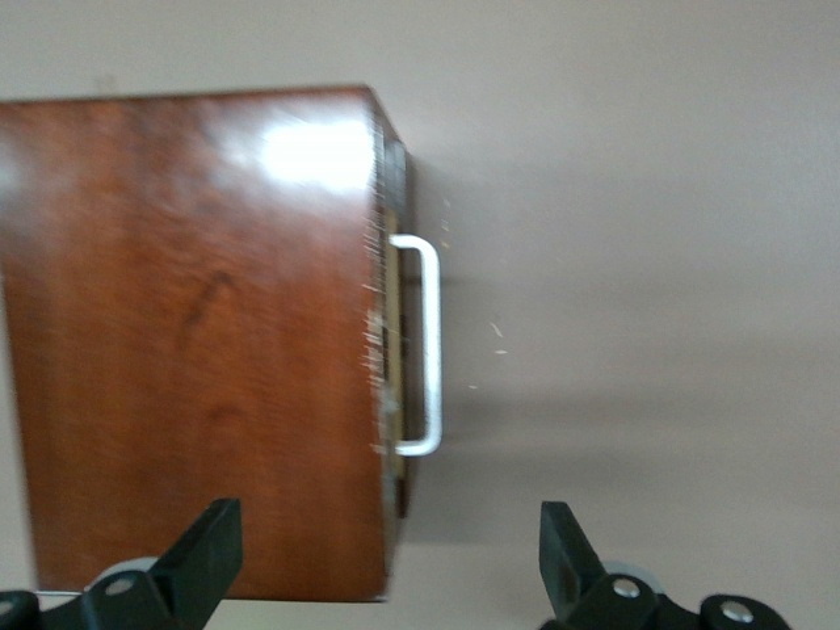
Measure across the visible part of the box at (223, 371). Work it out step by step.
True span ≈ 33.9 cm
Endpoints: (214, 93), (231, 598)
Span in pixels = √((231 - 214)² + (598 - 93)²) = 505 px
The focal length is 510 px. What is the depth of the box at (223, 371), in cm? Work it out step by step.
Distance = focal length · true span / span in pixels = 510 · 33.9 / 505 = 34.2 cm
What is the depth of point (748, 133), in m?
0.49
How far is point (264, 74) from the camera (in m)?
0.52
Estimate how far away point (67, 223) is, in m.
0.33
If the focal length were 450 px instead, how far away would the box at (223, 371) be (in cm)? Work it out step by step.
Distance = focal length · true span / span in pixels = 450 · 33.9 / 505 = 30.2 cm
